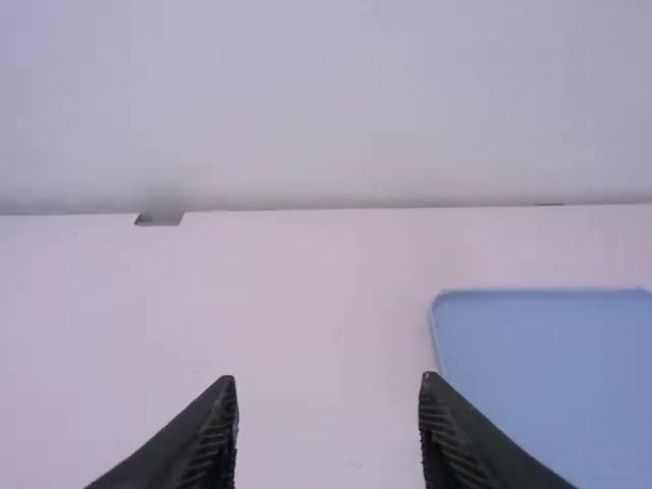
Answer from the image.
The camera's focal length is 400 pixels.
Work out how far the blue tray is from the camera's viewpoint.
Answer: 37.1 cm.
